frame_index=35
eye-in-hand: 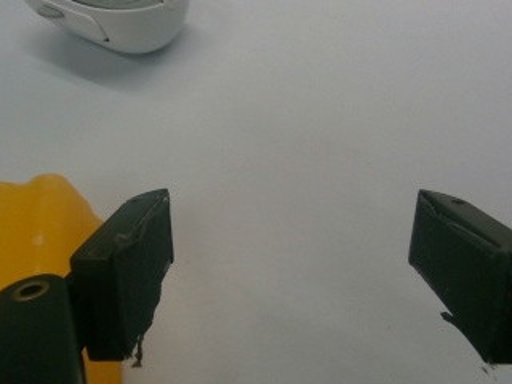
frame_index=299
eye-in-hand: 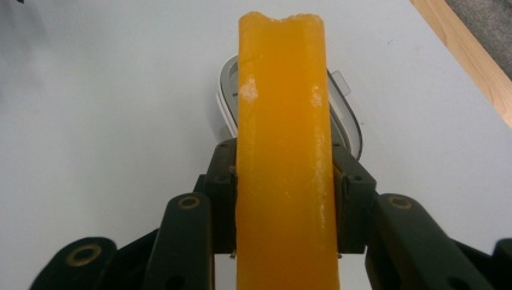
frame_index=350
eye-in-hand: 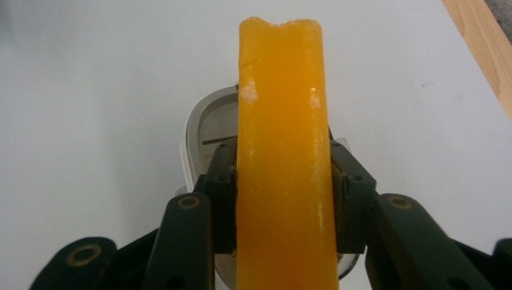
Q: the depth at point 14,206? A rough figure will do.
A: Roughly 192 millimeters from the viewpoint.
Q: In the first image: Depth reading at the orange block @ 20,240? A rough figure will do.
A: Close to 122 millimeters.
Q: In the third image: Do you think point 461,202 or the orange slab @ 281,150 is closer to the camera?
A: The orange slab @ 281,150, I think.
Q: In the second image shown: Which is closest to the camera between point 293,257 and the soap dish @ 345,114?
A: point 293,257
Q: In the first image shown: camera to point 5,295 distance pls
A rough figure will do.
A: I'd estimate 64 millimeters.
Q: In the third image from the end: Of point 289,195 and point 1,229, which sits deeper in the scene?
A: Point 289,195 is farther.
